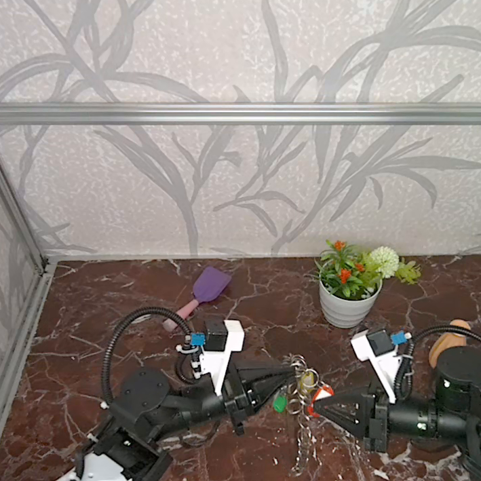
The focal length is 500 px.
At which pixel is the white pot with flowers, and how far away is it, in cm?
(349, 283), 99.2 cm
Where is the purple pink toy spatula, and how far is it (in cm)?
(210, 283), 117.5 cm
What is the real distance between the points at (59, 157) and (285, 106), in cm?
48.5
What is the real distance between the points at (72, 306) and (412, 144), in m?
0.828
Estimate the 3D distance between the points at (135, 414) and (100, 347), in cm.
54.9
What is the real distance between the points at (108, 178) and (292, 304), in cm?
49.3
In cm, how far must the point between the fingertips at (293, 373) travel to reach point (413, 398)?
15.6
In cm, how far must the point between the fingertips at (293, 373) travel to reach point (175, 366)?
15.7
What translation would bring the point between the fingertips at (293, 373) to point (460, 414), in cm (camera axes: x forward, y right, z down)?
-10.7, 18.1, 3.1
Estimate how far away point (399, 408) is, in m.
0.611
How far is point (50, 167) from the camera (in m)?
1.069
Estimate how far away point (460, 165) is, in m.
1.080
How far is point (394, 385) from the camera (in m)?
0.604
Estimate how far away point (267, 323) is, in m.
1.109
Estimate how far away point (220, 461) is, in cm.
91.0
